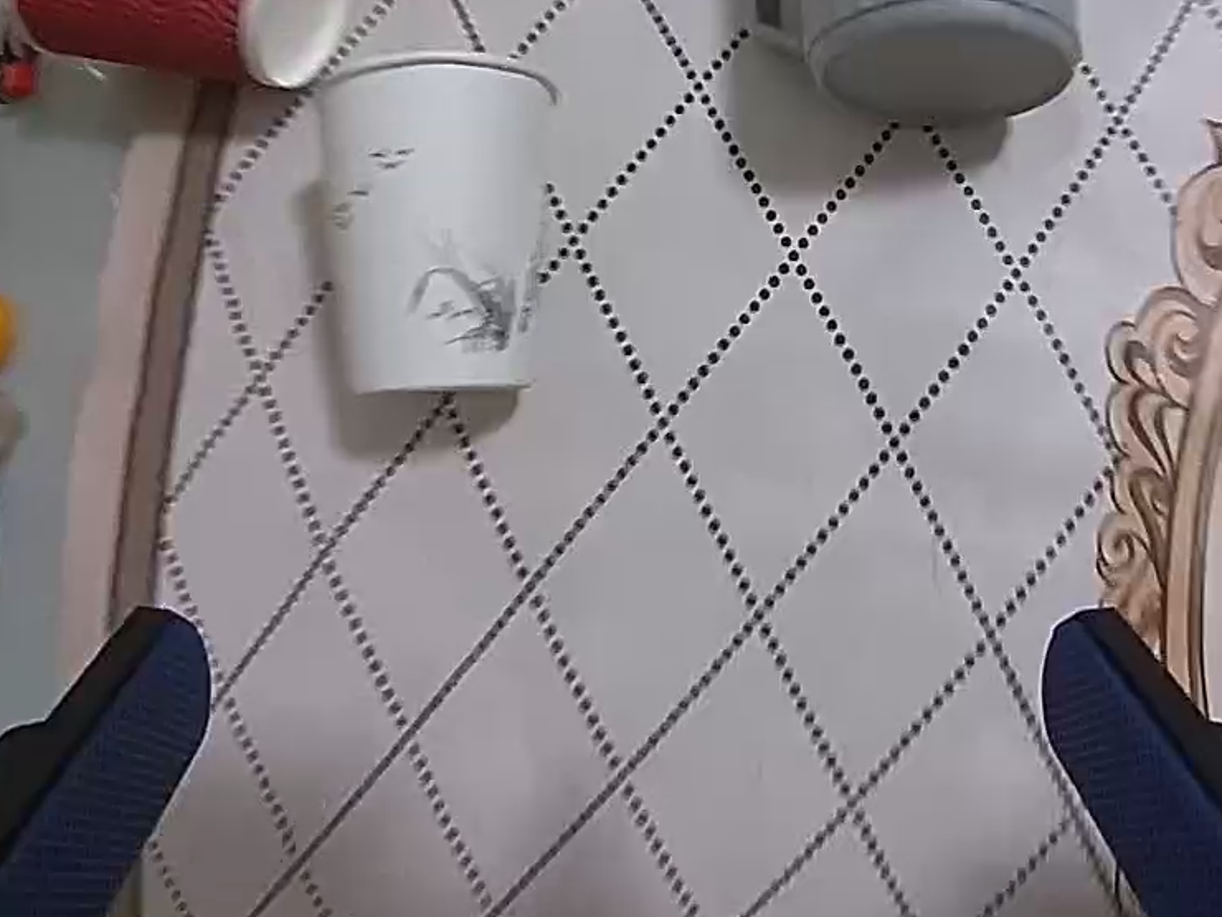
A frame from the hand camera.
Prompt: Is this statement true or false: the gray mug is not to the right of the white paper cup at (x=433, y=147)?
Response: False

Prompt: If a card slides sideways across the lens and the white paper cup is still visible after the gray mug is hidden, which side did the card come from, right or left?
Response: Right

